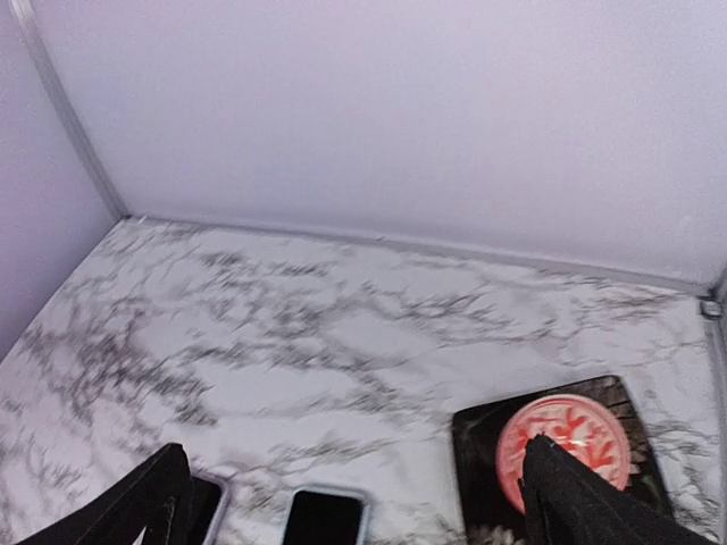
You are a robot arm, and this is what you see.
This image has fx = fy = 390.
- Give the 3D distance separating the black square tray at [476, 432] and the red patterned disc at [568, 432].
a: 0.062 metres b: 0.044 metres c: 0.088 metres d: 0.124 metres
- c
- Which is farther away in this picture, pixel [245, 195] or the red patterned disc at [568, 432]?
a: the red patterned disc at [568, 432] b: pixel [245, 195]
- b
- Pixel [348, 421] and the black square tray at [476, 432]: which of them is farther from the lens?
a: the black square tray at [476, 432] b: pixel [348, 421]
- b
